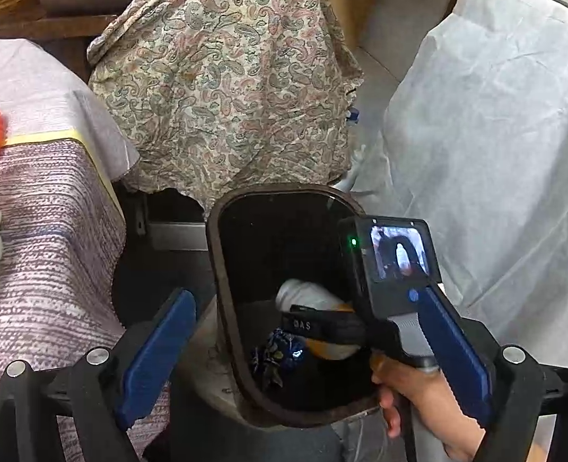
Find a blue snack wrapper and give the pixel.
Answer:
(279, 356)

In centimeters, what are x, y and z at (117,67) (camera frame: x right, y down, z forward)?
(-30.2, -28.0, 46.9)

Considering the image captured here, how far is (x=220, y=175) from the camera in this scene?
650 millimetres

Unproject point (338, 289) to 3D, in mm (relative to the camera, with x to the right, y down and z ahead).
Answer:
(83, 90, 491)

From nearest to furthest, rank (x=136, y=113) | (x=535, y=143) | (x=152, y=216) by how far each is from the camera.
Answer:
1. (x=535, y=143)
2. (x=136, y=113)
3. (x=152, y=216)

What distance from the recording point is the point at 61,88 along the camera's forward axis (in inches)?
8.57

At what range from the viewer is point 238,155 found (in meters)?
0.62

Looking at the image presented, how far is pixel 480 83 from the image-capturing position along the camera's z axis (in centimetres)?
28.9

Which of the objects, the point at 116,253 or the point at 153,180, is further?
the point at 153,180

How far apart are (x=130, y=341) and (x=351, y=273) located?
0.568 feet

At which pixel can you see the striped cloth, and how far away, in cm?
(41, 249), 13.1 cm

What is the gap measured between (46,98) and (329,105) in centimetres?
53.0

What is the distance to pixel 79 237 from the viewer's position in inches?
6.23

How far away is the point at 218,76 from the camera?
524 mm

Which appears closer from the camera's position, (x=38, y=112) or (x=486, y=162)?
(x=38, y=112)

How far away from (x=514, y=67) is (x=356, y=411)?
15.16 inches

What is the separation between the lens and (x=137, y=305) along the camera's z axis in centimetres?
77.8

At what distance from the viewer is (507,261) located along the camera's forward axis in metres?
0.29

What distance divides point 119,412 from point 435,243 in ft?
1.25
